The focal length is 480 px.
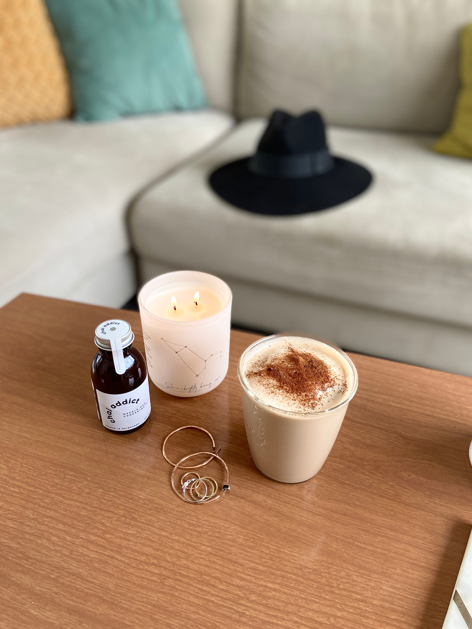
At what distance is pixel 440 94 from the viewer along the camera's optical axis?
1.50 meters

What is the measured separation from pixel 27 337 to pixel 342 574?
0.50 m

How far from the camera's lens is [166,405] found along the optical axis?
0.57m

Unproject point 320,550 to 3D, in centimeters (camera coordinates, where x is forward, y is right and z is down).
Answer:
(43, 8, 21)

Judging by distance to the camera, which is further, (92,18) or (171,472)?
(92,18)

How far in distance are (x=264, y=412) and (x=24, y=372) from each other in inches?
13.7

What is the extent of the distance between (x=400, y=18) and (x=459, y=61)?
22 centimetres

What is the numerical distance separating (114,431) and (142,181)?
94 centimetres

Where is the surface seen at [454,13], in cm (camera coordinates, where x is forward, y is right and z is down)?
(143, 65, -89)

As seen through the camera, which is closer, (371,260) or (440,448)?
(440,448)

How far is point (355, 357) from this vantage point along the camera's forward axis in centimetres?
66

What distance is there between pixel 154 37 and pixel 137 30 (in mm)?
56

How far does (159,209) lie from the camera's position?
3.98 ft

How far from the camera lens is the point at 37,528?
0.44 meters

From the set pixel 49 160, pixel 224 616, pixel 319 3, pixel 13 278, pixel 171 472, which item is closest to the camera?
pixel 224 616

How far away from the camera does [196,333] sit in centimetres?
51

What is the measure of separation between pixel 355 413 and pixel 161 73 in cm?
152

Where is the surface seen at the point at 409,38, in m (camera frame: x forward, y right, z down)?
(1.48, 0.53, -0.84)

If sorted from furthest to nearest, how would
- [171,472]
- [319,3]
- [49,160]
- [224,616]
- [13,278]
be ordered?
[319,3], [49,160], [13,278], [171,472], [224,616]

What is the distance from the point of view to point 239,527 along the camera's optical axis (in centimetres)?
45

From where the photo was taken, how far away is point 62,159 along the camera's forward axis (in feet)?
4.35

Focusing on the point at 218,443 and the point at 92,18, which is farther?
the point at 92,18

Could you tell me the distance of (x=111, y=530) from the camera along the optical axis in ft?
1.45
